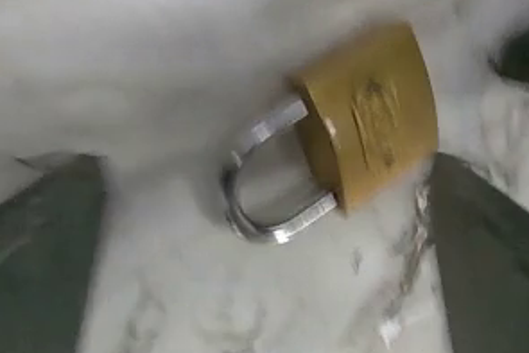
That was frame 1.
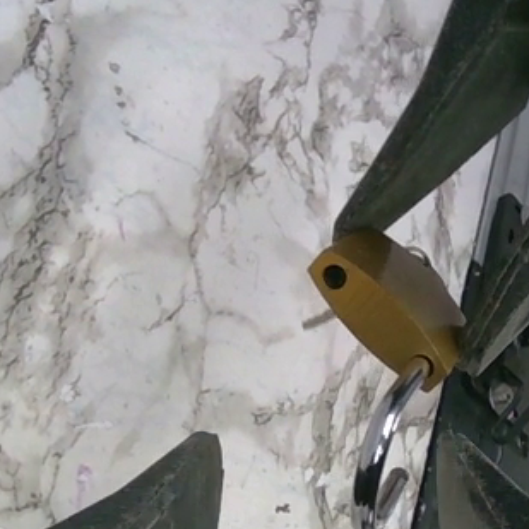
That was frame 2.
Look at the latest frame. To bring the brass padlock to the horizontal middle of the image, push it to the left.
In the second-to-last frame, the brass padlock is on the right.
